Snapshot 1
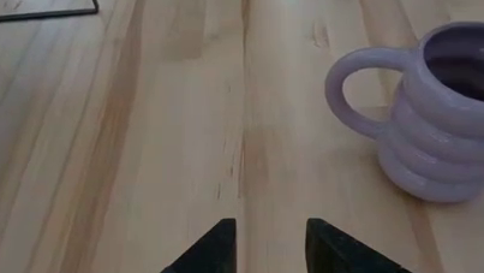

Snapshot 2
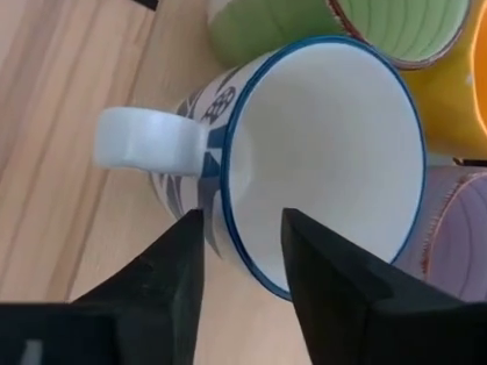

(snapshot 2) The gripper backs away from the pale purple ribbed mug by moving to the left.
